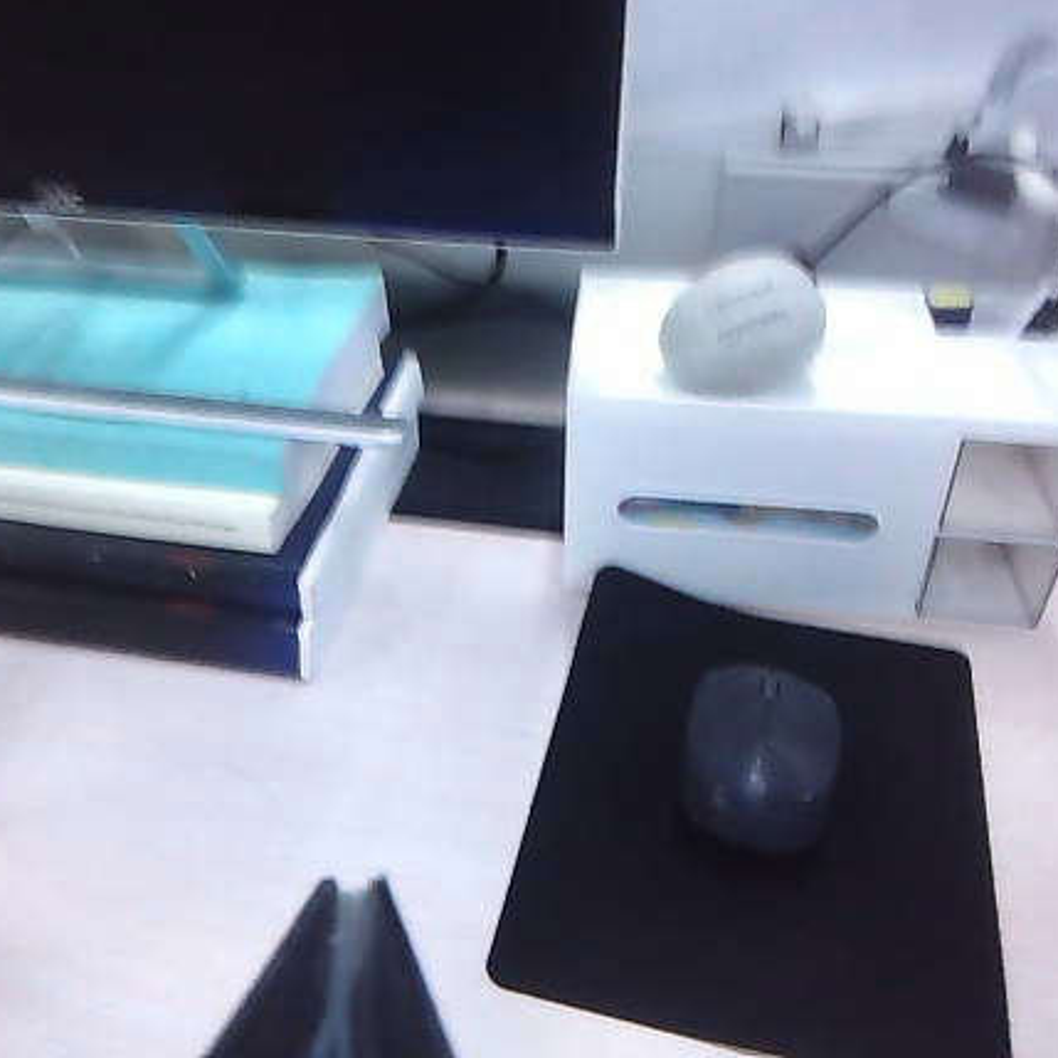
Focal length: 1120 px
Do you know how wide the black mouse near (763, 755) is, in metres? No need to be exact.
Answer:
Side to side, the width of the black mouse near (763, 755) is about 0.06 m.
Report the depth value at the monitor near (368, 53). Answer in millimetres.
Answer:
From the viewpoint of this photo, the monitor near (368, 53) is 466 mm away.
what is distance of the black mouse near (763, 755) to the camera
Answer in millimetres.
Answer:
The range from the camera to the black mouse near (763, 755) is 449 mm.
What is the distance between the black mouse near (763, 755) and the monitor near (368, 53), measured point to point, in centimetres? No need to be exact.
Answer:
From the black mouse near (763, 755) to the monitor near (368, 53) it is 33 cm.
